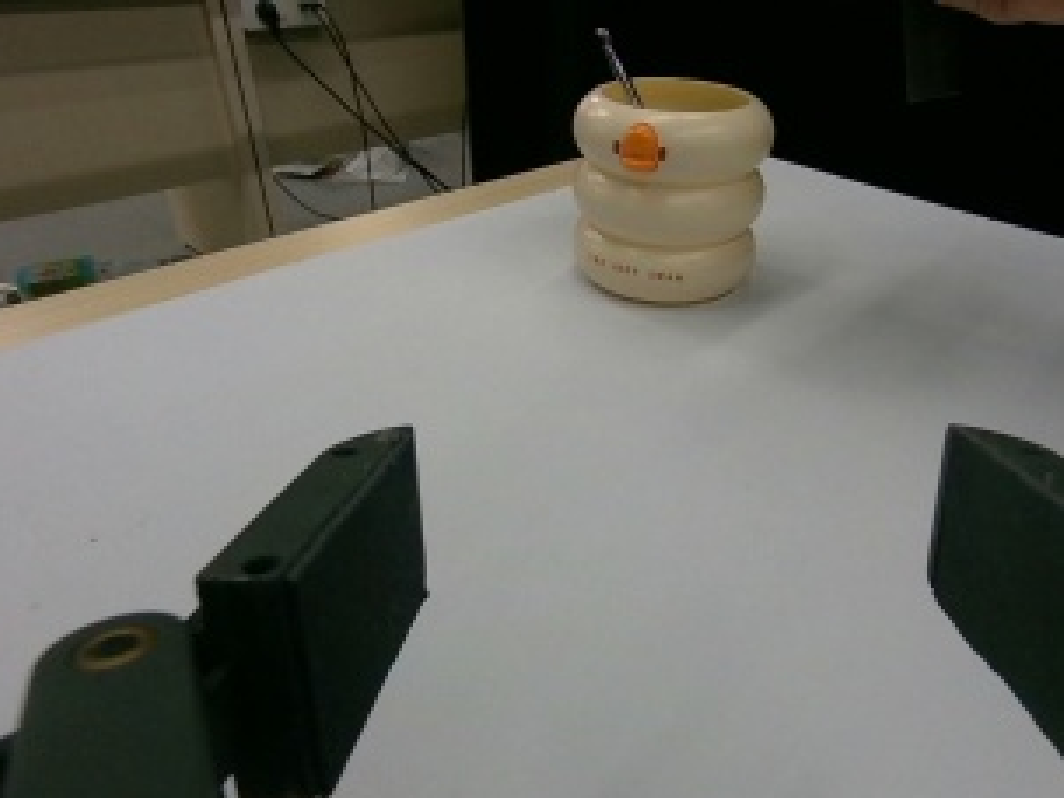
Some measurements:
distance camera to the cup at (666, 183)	0.369 meters
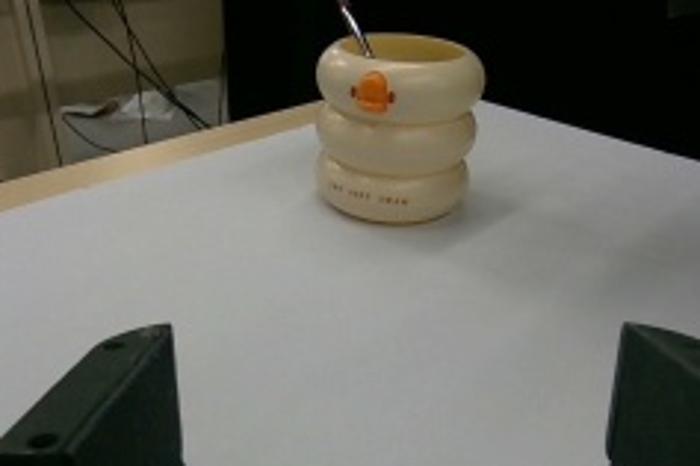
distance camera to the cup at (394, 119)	0.368 meters
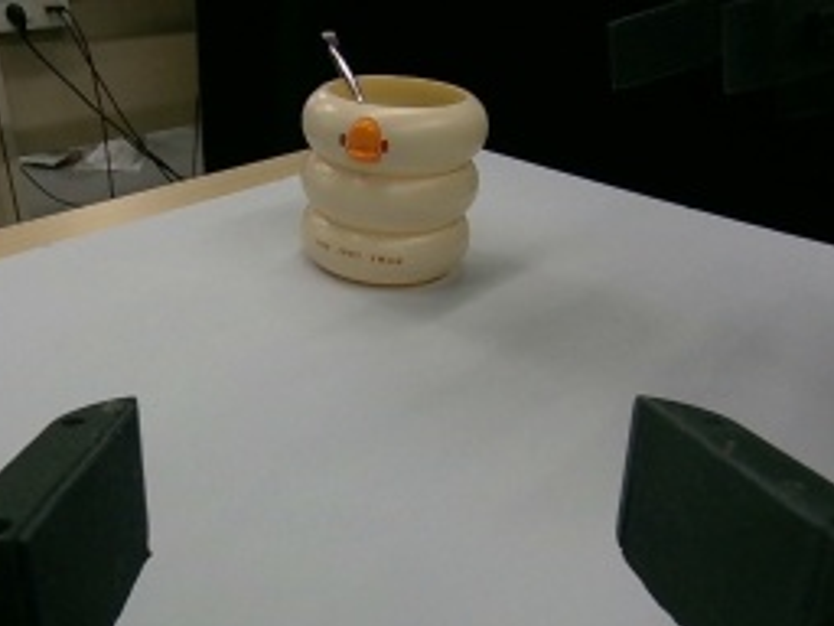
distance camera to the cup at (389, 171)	0.369 meters
